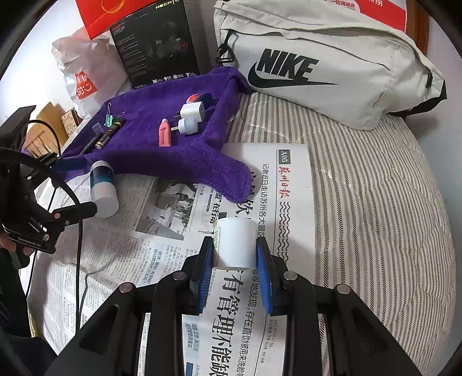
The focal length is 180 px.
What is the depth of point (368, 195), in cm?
15.5
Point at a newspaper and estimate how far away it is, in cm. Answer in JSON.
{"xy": [162, 221], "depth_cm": 16.7}
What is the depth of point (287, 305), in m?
0.065
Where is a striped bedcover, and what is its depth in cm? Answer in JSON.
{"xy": [384, 240], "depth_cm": 12.8}
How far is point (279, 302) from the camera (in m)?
0.066
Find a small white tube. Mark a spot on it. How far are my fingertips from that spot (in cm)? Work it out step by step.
Where the fingertips would meet: pixel (236, 245), depth ≈ 12.9 cm
Small white tube: pixel (234, 235), depth ≈ 10.6 cm
Forward = object depth − fingertip depth = 10.6 − 12.9 = -2.3 cm
Right of the fingertips ≈ -0.1 cm
Down from the fingertips ≈ -1.3 cm
Total distance = √(forward² + right² + down²) = √((-2.3)² + (-0.1)² + (-1.3)²) = 2.6 cm
